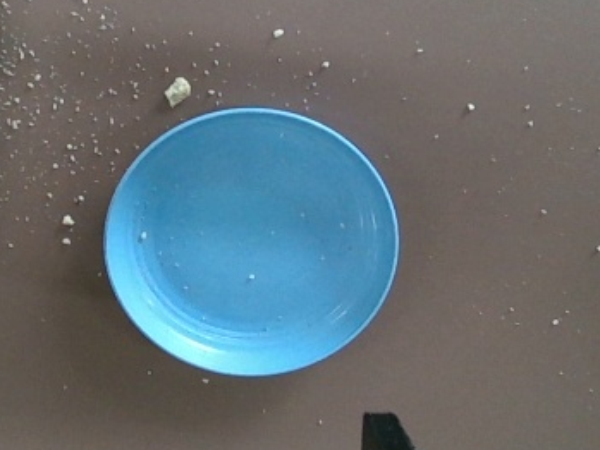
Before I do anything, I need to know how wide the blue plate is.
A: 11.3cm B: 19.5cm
B
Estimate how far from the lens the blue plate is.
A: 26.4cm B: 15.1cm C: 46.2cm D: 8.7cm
C
